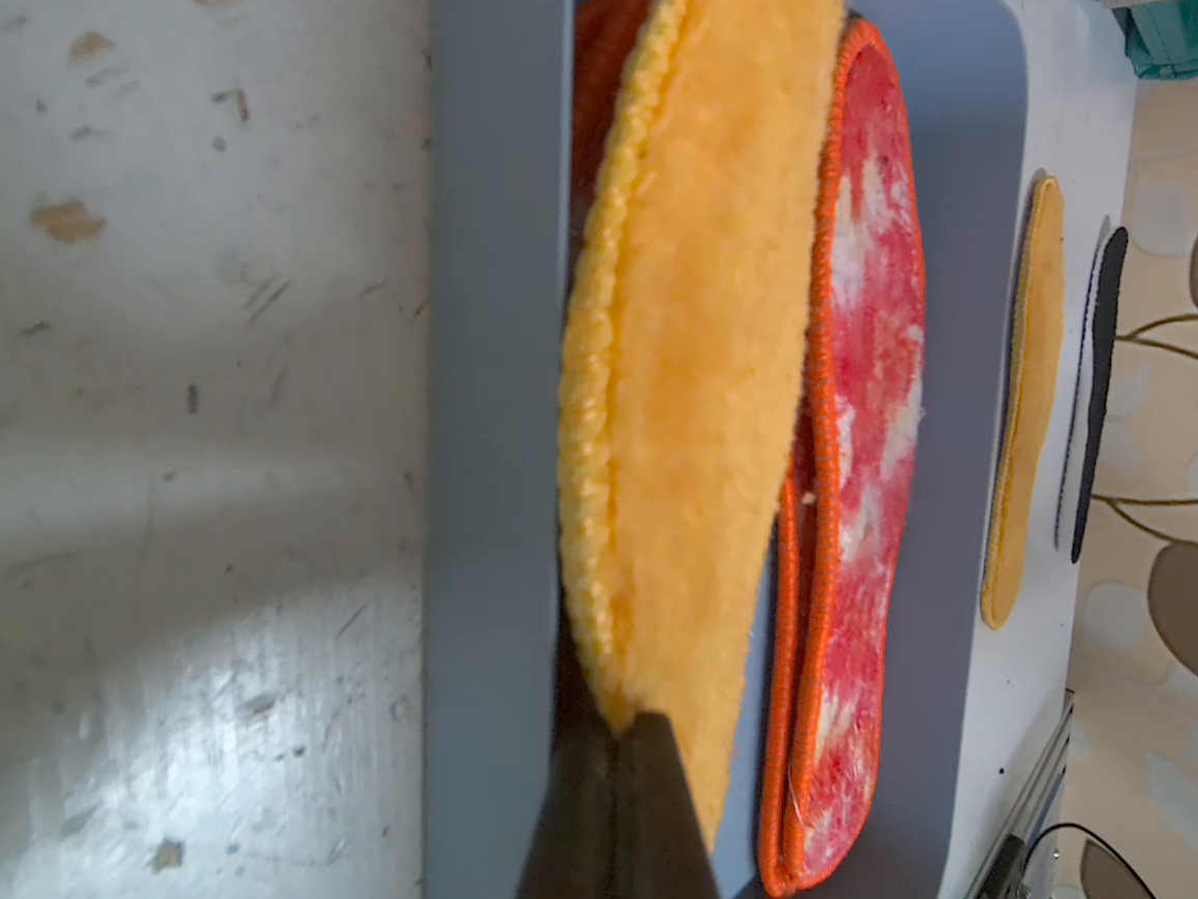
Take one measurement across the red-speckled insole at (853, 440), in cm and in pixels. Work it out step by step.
Real size ≈ 22.0 cm
Opposite edges: (799, 889), (897, 77)
Size in pixels = √((897 − 799)² + (889 − 77)²) = 818 px
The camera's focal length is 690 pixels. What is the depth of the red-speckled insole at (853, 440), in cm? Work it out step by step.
Depth = focal length × real size ÷ size in pixels = 690 × 22.0 ÷ 818 = 18.6 cm
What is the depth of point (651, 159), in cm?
9.0
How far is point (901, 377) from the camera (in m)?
0.201
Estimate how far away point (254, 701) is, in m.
0.102
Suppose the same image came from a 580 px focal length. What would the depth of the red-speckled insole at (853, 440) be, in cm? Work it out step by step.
Depth = focal length × real size ÷ size in pixels = 580 × 22.0 ÷ 818 = 15.6 cm
